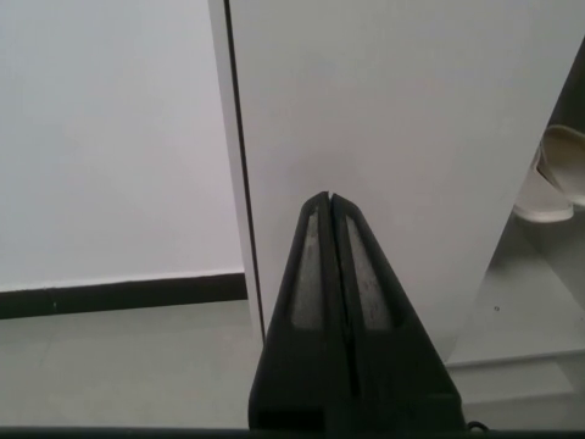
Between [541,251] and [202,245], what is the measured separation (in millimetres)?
570

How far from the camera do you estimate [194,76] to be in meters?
0.511

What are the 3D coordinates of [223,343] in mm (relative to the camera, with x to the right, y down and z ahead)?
(-120, 215, 697)

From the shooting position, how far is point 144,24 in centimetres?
47.1

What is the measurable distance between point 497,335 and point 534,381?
14.8 cm

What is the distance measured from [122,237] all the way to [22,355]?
0.276 metres

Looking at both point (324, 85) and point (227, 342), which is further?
point (227, 342)

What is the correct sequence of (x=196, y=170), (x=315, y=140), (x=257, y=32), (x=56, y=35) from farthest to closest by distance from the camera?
1. (x=196, y=170)
2. (x=56, y=35)
3. (x=315, y=140)
4. (x=257, y=32)

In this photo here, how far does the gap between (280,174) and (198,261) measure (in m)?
0.462

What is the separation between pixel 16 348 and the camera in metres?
0.700

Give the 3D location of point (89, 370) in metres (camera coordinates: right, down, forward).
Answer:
(-0.337, 0.250, 0.665)

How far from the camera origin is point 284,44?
23.3 cm

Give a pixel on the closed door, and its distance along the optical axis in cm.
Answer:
[397,122], 27.5 cm

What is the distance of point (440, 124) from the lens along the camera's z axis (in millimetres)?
281

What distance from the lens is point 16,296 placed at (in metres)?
0.713

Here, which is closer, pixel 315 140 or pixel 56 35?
pixel 315 140

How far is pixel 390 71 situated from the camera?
252mm

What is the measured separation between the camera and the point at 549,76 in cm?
26.8
